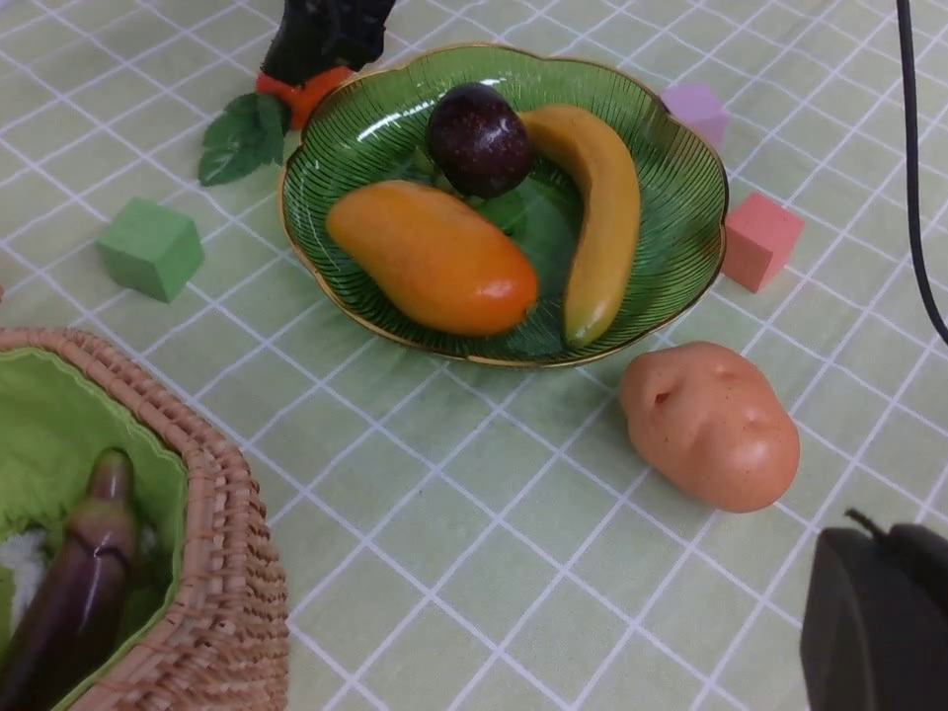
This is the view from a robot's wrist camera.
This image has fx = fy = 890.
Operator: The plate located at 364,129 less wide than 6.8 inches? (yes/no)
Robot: No.
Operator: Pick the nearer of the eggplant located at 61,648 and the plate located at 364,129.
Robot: The eggplant.
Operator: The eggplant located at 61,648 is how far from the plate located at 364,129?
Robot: 13 inches.
